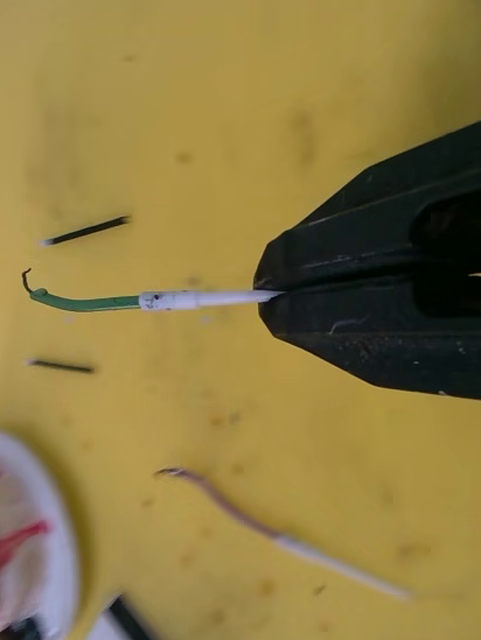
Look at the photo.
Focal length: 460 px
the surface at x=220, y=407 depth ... 17.5 centimeters
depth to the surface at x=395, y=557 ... 14.3 centimeters
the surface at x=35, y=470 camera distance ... 21.8 centimeters
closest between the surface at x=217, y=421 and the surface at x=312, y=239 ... the surface at x=312, y=239
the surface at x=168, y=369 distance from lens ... 18.7 centimeters
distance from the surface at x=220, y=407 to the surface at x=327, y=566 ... 6.6 centimeters
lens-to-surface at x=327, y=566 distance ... 15.4 centimeters
